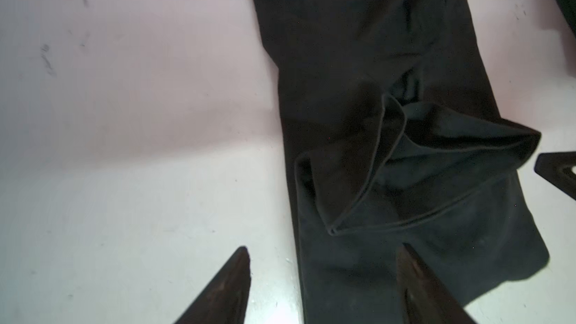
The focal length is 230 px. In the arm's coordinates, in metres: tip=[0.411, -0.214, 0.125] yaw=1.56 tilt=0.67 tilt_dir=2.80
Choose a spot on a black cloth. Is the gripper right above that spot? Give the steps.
Black cloth: pixel (435, 200)
Going straight down, the gripper lands at: (284, 214)
Error right in the image ~ 0.123 m
Error up in the image ~ 0.010 m
Image right, in the arm's axes = (cos(yaw), sin(yaw)) = (cos(1.56), sin(1.56)) = (0.011, 1.000)
Image up, in the arm's axes = (-sin(yaw), cos(yaw)) = (-1.000, 0.011)
Move = error right * image right + error up * image up = 0.123 * (0.011, 1.000) + 0.010 * (-1.000, 0.011) = (-0.009, 0.123) m
Goal = tip + move = (0.411, -0.214) + (-0.009, 0.123) = (0.402, -0.091) m
Length of the move = sqrt((-0.009)**2 + 0.123**2) = 0.123 m
Lined up (within 0.02 m)? 0.123 >= 0.02, so no
